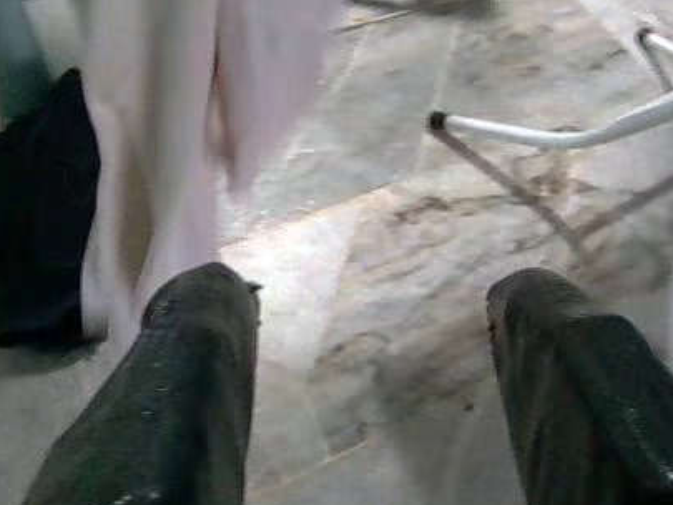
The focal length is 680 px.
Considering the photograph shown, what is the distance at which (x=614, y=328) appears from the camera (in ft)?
0.24

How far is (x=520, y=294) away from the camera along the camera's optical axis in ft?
0.29

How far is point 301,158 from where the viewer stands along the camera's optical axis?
986 millimetres

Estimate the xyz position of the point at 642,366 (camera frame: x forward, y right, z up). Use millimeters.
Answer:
(66, 31, -12)

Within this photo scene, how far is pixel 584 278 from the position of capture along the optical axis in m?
0.95

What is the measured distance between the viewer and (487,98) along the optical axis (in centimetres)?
109.7

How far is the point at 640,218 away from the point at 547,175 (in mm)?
157

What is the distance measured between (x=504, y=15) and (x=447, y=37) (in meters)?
0.13

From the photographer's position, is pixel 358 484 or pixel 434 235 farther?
pixel 434 235

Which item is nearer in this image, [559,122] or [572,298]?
[572,298]

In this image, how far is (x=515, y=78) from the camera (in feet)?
3.71

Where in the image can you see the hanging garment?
(233, 39)

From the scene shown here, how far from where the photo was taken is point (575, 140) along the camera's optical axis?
89.9cm

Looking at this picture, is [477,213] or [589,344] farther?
[477,213]

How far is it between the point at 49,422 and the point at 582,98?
0.94 m

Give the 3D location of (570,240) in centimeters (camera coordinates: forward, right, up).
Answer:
(97.7, 34.4, 1.8)

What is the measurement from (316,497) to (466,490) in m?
0.18

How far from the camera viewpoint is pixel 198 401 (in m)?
0.07
